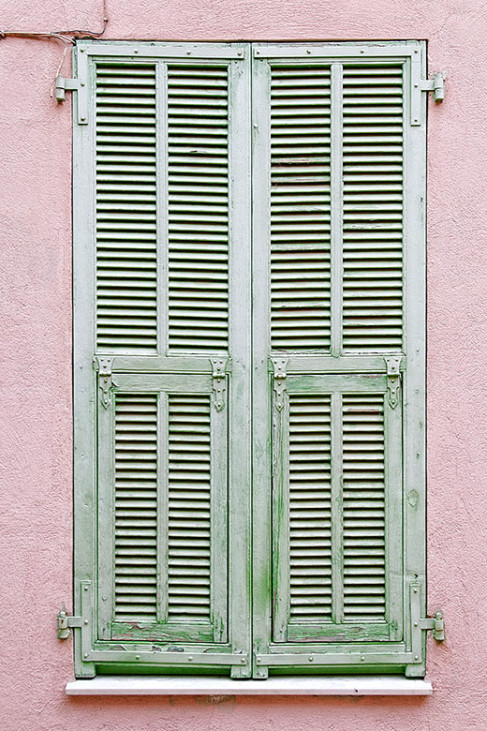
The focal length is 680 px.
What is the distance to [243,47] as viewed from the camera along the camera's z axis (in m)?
2.80

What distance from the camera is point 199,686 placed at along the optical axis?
2775mm

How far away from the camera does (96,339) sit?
283 cm

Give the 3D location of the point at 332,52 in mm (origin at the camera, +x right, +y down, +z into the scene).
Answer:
(370, -1297, 2795)

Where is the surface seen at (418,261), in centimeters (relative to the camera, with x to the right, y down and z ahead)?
(73, -43, 281)

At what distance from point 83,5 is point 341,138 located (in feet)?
3.97

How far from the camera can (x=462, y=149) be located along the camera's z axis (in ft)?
9.21

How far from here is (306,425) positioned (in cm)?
282

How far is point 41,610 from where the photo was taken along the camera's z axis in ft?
9.30

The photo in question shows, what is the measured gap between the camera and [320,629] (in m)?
2.80

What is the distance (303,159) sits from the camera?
2816 mm

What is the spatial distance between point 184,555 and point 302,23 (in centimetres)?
226

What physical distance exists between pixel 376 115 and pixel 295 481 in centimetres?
156

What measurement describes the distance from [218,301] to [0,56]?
137cm

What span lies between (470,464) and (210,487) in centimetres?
109

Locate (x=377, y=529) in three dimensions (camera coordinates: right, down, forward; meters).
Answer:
(0.56, 0.69, 2.82)

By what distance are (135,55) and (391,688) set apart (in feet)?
9.20

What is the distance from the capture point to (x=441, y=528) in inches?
111
